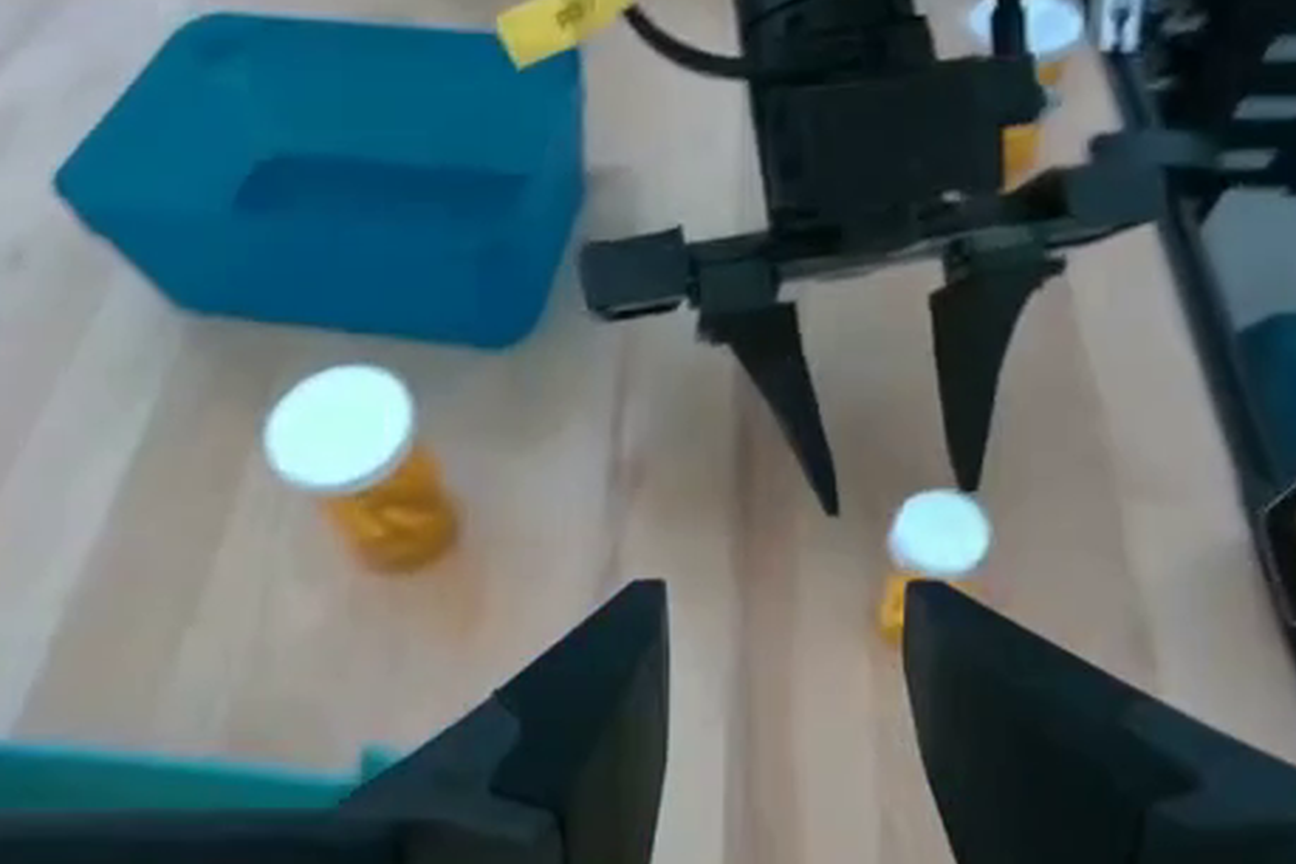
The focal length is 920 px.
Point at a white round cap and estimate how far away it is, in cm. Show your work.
Location: (340, 427)
Edge pixels: (264, 429), (413, 429)
Size in pixels = 413 - 264 = 149 px
Real size: about 4.6 cm
Distance from the camera = focal length * real size / size in pixels = 920 * 4.6 / 149 = 28.4 cm
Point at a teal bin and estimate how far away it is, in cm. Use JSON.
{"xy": [320, 173], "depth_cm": 43.8}
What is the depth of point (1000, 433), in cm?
34.8
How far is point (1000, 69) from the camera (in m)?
0.225
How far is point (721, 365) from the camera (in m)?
0.369
